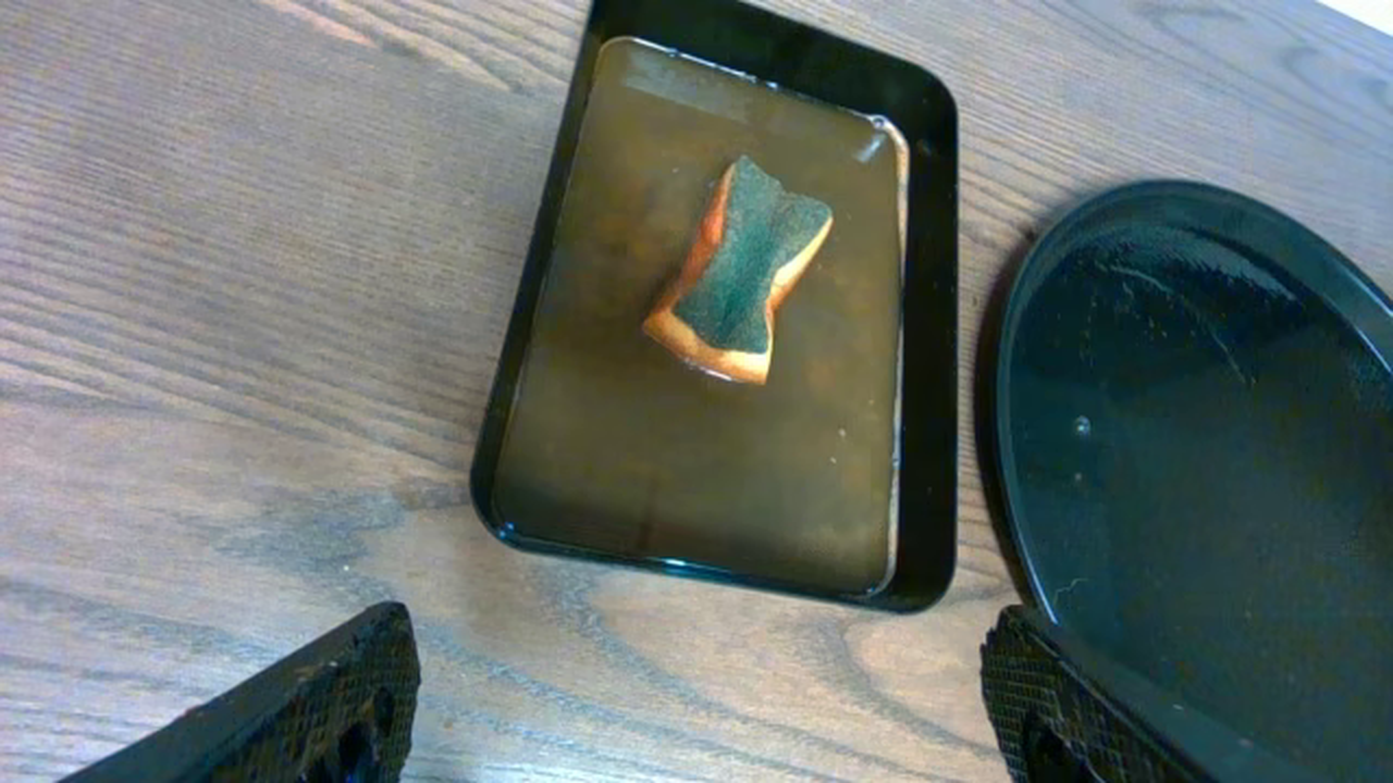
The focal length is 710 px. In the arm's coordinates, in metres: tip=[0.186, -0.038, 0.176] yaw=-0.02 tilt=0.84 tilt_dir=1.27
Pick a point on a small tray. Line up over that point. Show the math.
Small tray: at (728, 33)
Going straight down, the gripper lands at: (549, 640)
Gap right in the image ≈ 0.060 m
Gap up in the image ≈ 0.280 m
Image right, in the arm's axes = (cos(yaw), sin(yaw)) = (cos(-0.02), sin(-0.02)) = (1.000, -0.020)
Image up, in the arm's axes = (-sin(yaw), cos(yaw)) = (0.020, 1.000)
Move = gap right × image right + gap up × image up = 0.060 × (1.000, -0.020) + 0.280 × (0.020, 1.000) = (0.066, 0.279) m
Goal = tip + move = (0.186, -0.038) + (0.066, 0.279) = (0.252, 0.241) m
Length of the move = √(0.066² + 0.279²) = 0.287 m
Lined up before the move (within 0.02 m)? 0.287 ≥ 0.02, so no
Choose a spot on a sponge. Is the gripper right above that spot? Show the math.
Sponge: at (767, 225)
Going straight down, the gripper lands at: (549, 640)
Gap right in the image ≈ 0.076 m
Gap up in the image ≈ 0.172 m
Image right, in the arm's axes = (cos(yaw), sin(yaw)) = (cos(-0.02), sin(-0.02)) = (1.000, -0.020)
Image up, in the arm's axes = (-sin(yaw), cos(yaw)) = (0.020, 1.000)
Move = gap right × image right + gap up × image up = 0.076 × (1.000, -0.020) + 0.172 × (0.020, 1.000) = (0.079, 0.170) m
Goal = tip + move = (0.186, -0.038) + (0.079, 0.170) = (0.265, 0.132) m
Length of the move = √(0.079² + 0.170²) = 0.187 m
Lined up (within 0.02 m)? 0.187 ≥ 0.02, so no
